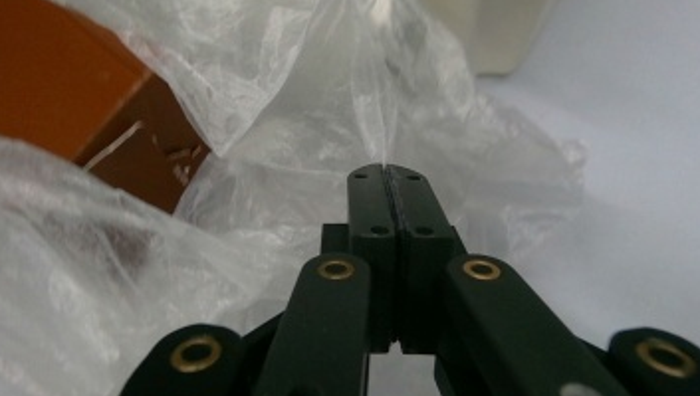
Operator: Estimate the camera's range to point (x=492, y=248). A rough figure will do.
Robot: The depth at point (x=492, y=248) is 11 centimetres.
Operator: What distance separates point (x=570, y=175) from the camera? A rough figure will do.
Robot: From the lens, point (x=570, y=175) is about 13 centimetres away.
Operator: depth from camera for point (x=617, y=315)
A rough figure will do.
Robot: The photo places point (x=617, y=315) at a depth of 11 centimetres.
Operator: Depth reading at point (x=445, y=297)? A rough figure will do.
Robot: From where the picture was taken, point (x=445, y=297) is about 7 centimetres away.
